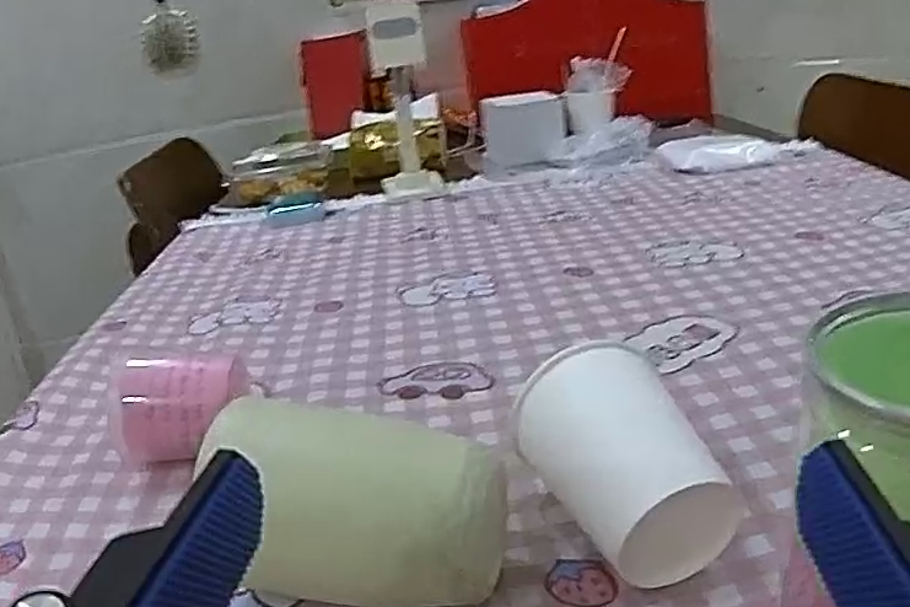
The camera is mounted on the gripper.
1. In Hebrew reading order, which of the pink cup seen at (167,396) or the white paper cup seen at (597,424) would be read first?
the white paper cup
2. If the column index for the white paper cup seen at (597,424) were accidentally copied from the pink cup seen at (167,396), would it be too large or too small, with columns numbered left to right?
too small
